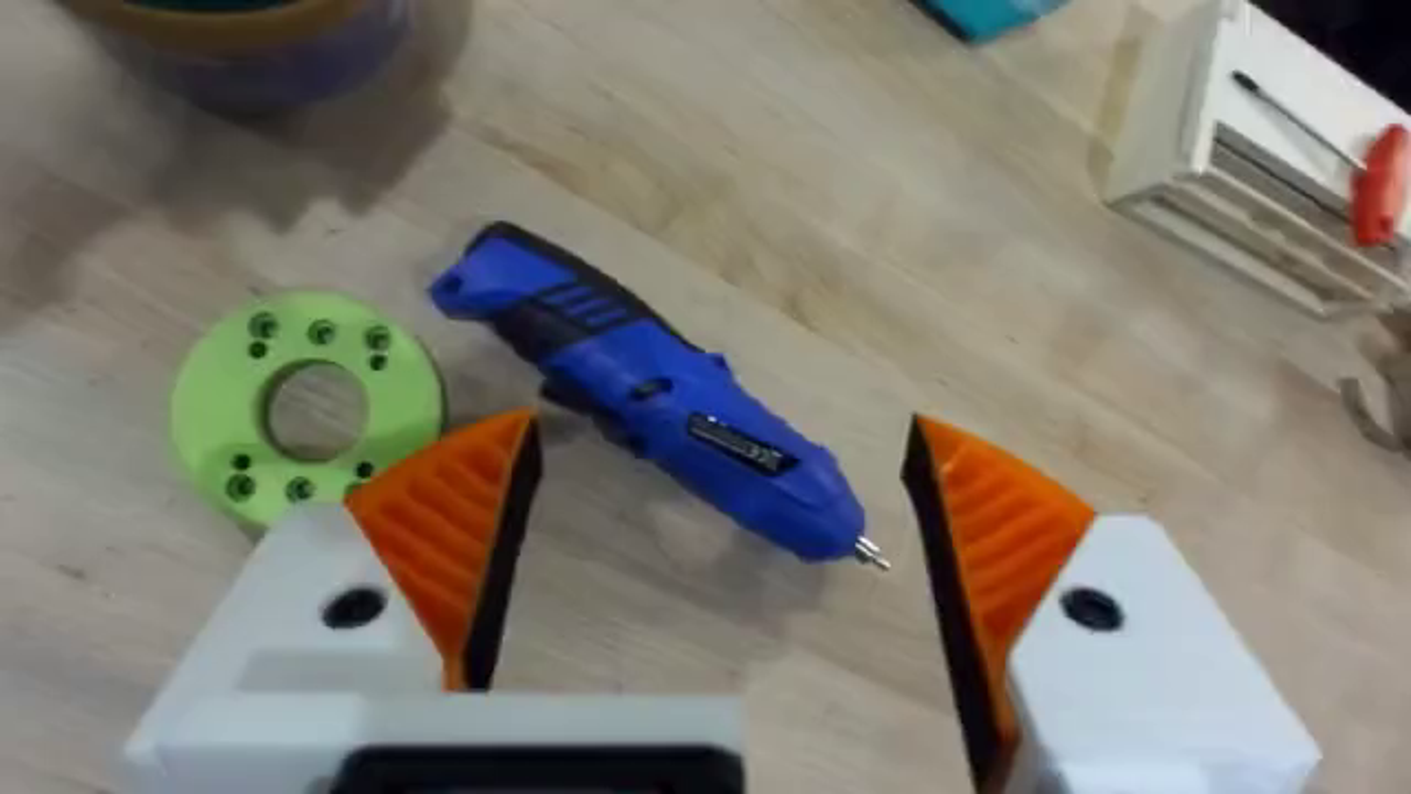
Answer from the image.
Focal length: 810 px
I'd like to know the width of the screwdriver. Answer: About 5.1 cm, judging by the image.
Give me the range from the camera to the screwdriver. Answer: Depth: 31.2 cm.
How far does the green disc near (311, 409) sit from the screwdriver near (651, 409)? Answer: Somewhere around 13.2 cm.
